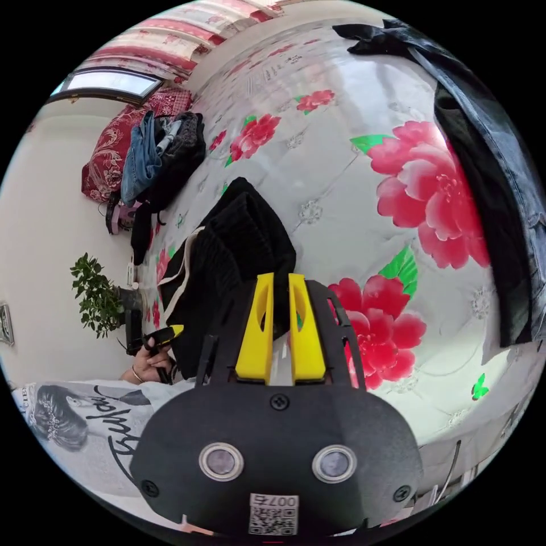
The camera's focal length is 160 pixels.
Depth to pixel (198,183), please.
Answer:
Roughly 46.6 cm
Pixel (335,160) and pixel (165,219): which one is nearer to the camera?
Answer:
Pixel (335,160)
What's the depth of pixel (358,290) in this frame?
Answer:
Roughly 19.0 cm
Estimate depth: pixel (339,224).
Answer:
Roughly 20.5 cm
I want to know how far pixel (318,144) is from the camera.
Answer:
Roughly 21.9 cm
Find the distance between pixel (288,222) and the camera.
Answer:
Roughly 25.4 cm
